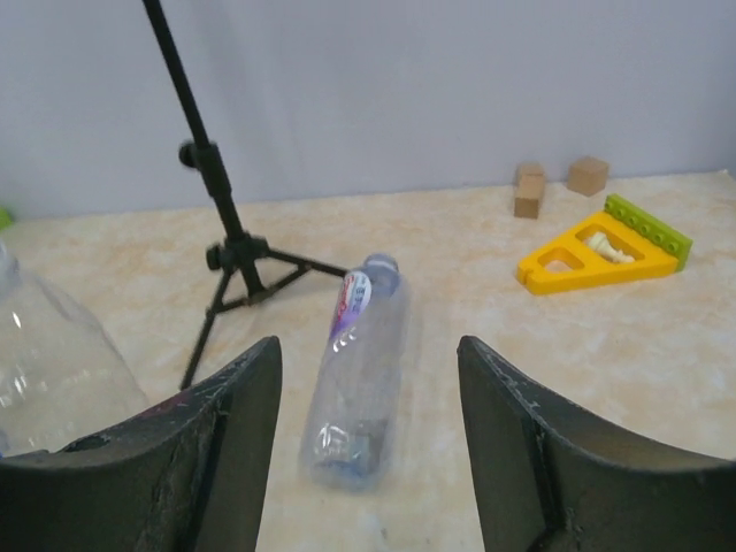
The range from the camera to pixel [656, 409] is 32.8 cm.
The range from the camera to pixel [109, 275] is 53.4 cm.
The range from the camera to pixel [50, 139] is 59.0 cm.
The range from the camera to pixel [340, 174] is 59.4 cm.
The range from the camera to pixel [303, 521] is 30.0 cm.
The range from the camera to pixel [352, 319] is 34.3 cm.
